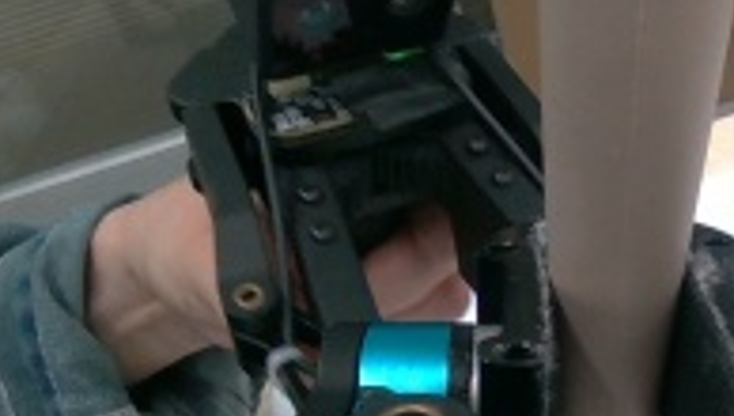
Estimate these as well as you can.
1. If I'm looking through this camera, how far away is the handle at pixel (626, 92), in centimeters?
That's 7.2 cm.
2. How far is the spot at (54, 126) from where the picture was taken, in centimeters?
Its depth is about 273.0 cm.
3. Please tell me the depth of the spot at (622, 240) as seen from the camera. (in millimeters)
Roughly 82 mm.
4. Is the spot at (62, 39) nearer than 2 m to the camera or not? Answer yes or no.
No
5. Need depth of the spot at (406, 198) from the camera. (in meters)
Roughly 0.199 m from the viewpoint.
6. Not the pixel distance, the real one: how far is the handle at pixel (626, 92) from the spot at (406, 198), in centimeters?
approx 12.7 cm
